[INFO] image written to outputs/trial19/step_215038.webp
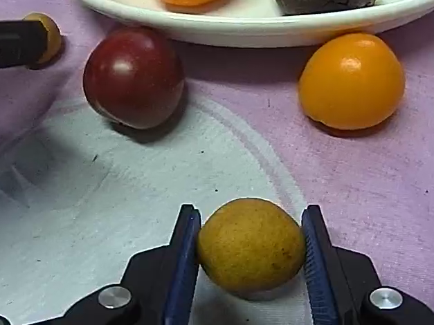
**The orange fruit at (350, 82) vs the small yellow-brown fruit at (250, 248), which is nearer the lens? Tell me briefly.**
The small yellow-brown fruit, it seems.

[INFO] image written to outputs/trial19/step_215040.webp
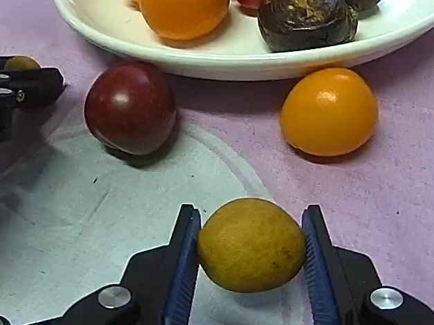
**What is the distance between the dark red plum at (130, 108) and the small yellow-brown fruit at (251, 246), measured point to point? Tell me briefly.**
My estimate is 8.0 cm.

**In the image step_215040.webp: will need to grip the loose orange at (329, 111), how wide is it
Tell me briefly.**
Around 3.9 cm, I'd say.

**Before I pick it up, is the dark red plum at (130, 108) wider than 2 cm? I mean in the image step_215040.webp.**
Yep.

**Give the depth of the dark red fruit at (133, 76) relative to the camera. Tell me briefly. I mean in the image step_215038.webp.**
The depth is 14.4 cm.

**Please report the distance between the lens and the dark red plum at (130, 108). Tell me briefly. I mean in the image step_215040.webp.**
15.9 cm.

